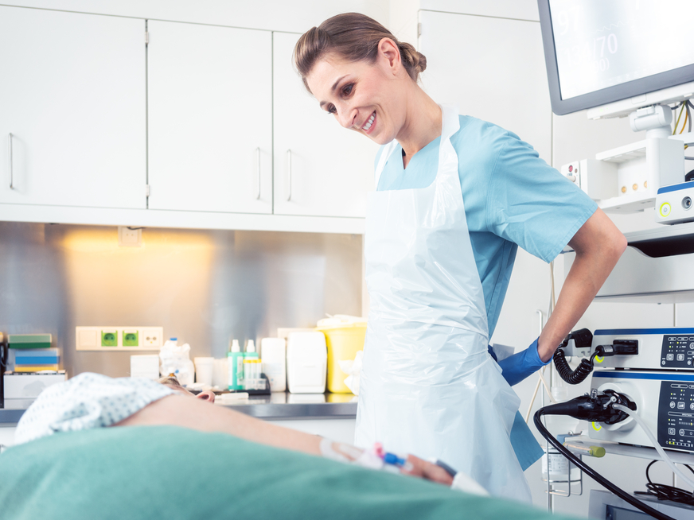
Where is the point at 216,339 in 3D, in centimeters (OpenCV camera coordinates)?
(-49, 30, 235)

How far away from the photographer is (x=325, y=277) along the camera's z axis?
97.6 inches

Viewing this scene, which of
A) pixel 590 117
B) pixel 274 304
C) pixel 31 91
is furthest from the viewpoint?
pixel 274 304

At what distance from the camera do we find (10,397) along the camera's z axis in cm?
202

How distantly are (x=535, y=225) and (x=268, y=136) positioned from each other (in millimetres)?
1299

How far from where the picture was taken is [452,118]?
122cm

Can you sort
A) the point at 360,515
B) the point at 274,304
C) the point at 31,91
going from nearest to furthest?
the point at 360,515, the point at 31,91, the point at 274,304

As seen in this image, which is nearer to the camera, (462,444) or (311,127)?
(462,444)

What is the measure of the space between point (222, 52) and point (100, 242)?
2.71 ft

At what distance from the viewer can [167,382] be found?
3.30 ft

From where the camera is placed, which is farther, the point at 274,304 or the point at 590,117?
the point at 274,304

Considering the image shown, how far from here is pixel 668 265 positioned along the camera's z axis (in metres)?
1.11

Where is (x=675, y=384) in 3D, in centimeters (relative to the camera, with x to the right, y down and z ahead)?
(55, 21, 105)

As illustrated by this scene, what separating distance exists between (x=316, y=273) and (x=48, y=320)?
100 centimetres

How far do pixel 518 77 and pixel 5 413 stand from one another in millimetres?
1902

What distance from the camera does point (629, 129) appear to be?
7.32 feet

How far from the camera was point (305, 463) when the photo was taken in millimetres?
408

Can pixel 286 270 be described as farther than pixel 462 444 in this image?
Yes

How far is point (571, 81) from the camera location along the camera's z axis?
4.86ft

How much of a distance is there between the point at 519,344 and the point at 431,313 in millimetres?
1036

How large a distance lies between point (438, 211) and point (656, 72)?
1.89ft

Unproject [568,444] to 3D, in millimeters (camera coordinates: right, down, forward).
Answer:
(435, 363, 1225)

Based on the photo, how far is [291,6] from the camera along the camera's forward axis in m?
2.21
